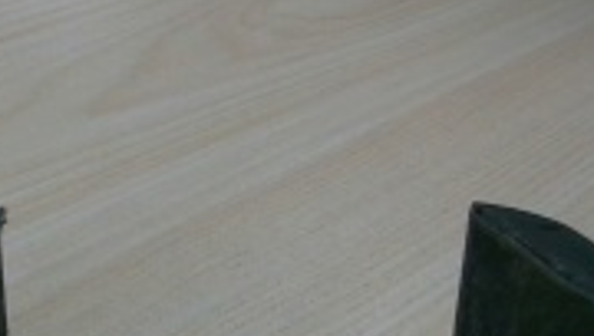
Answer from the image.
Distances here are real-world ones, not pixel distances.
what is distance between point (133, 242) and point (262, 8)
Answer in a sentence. The distance is about 12.7 centimetres.
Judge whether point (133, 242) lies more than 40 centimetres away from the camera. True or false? false
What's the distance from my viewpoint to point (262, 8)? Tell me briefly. Approximately 26.9 centimetres.
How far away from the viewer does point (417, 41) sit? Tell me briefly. 26.6 centimetres, roughly.
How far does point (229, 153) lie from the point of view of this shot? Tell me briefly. Around 20.3 centimetres.
